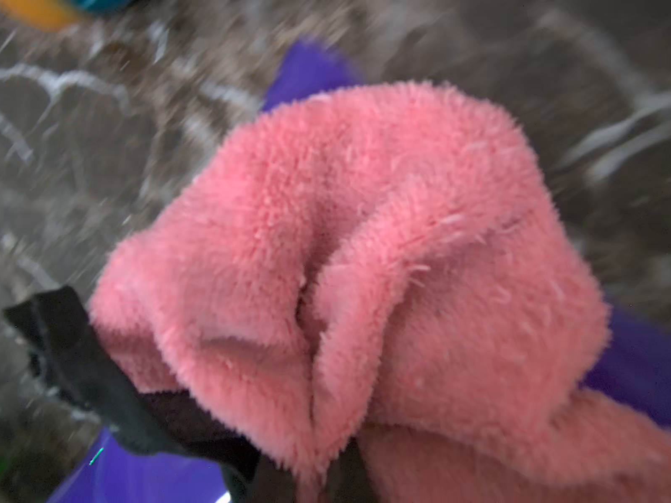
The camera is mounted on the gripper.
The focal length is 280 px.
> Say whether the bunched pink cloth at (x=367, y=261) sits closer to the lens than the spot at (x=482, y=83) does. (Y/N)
Y.
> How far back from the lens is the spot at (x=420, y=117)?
0.074 meters.
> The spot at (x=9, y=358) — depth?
0.178 meters.
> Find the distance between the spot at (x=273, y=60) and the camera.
0.119 meters.
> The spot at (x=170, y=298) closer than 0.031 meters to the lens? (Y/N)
N.
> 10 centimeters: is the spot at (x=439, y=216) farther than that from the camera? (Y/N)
N.
